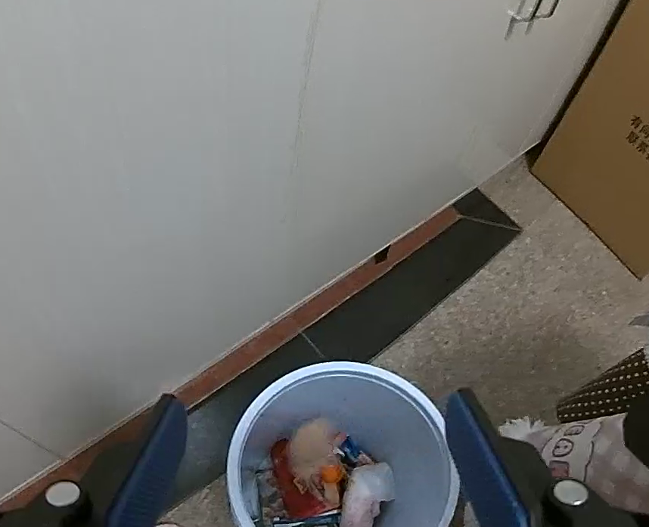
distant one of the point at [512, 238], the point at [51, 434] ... The point at [512, 238]
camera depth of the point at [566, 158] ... 42.5 inches
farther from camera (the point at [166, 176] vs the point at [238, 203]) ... The point at [238, 203]
